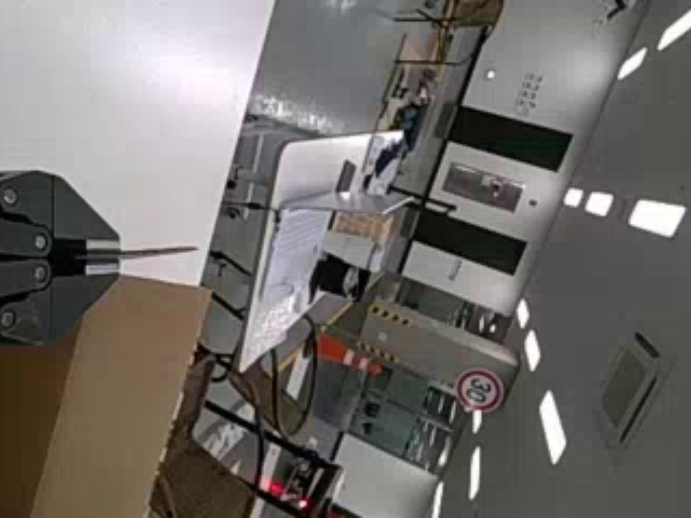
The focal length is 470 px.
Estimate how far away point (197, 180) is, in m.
0.52
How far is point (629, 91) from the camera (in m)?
7.32
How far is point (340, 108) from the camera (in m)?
3.37
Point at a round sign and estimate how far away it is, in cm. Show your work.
Location: (480, 387)
Endpoints: (458, 390), (502, 390)
Apparent size = 502 − 458 = 44 px
True size ≈ 41.9 cm
Depth = focal length × true size / apparent size = 470 × 41.9 / 44 = 447.6 cm
